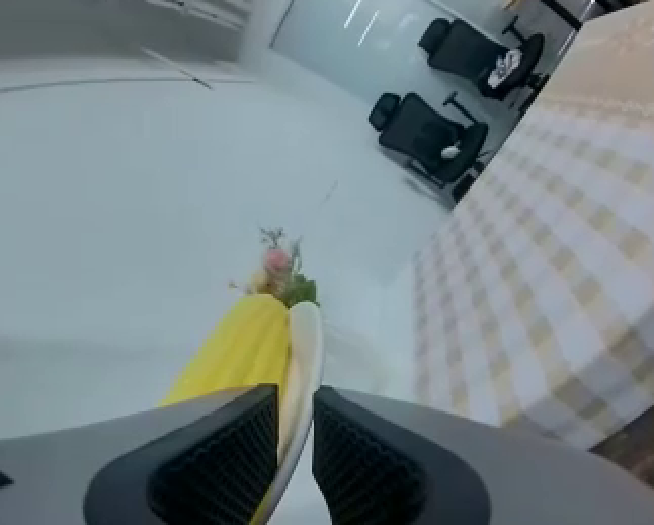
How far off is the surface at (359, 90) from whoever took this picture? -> 2.558 m
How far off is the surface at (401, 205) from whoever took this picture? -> 1.683 m
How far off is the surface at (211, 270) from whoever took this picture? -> 0.639 m
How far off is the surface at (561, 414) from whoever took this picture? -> 0.267 m
